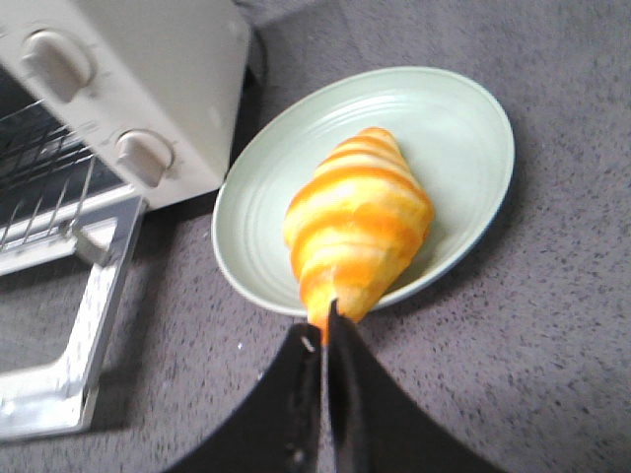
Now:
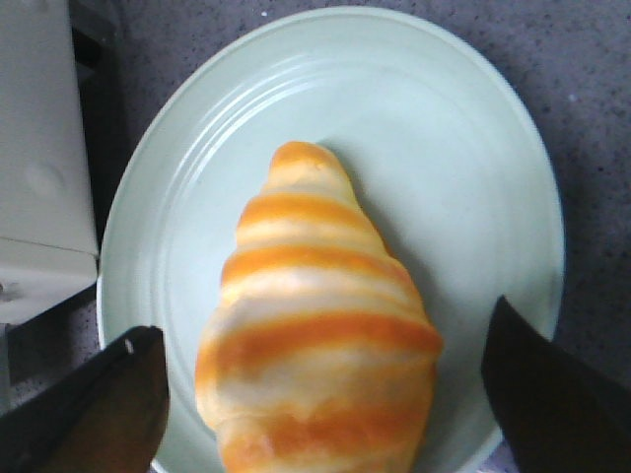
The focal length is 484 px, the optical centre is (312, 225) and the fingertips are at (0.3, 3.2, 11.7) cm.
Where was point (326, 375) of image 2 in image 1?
[370, 190]
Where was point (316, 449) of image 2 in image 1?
[354, 226]
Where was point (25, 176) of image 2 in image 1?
[209, 111]
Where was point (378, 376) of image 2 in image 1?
[396, 201]
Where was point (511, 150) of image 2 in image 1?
[497, 148]
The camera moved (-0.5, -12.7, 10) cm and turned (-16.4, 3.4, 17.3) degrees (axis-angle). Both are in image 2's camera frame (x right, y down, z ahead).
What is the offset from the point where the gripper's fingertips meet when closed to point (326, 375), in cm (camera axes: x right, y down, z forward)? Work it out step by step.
Match in image 1: (370, 190)
Lens distortion: small
Without the rotation = (370, 190) rotated by (16.4, -3.4, -17.3) degrees = (309, 34)
Shift in y = 34 - 375 = -341 px
Pixels from centre = 34 - 225 = -191 px
Depth = (focal length × move down - pixels from centre × move ahead) / shift = (484 × (-12.7) - (-191) × 10) / (-341) = (-6146.8 - (-1910)) / (-341) = -4236.8 / (-341) = 12.4 cm
Right of the camera = (x - centre x) × depth / focal length = (326 - 312) × 12.4 / 484 = 0.4 cm
Down from the camera = (y - centre y) × depth / focal length = (375 - 225) × 12.4 / 484 = 3.8 cm
Offset = (right, down, depth) - fingertips = (0.4, 3.8, 12.4) - (0.3, 3.2, 11.7) = (0.1, 0.6, 0.7) cm
Between the fingers? yes
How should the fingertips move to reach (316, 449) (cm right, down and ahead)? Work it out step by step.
Match in image 1: (354, 226)
Lens distortion: small
Without the rotation = (354, 226) rotated by (16.4, -3.4, -17.3) degrees = (303, 77)
Shift in y = 77 - 449 = -372 px
Pixels from centre = 77 - 225 = -148 px
Depth = (focal length × move down - pixels from centre × move ahead) / shift = (484 × (-12.7) - (-148) × 10) / (-372) = (-6146.8 - (-1480)) / (-372) = -4666.8 / (-372) = 12.5 cm
Right of the camera = (x - centre x) × depth / focal length = (316 - 312) × 12.5 / 484 = 0.1 cm
Down from the camera = (y - centre y) × depth / focal length = (449 - 225) × 12.5 / 484 = 5.8 cm
Offset = (right, down, depth) - fingertips = (0.1, 5.8, 12.5) - (0.3, 3.2, 11.7) = (-0.2, 2.6, 0.8) cm
Between the fingers? no
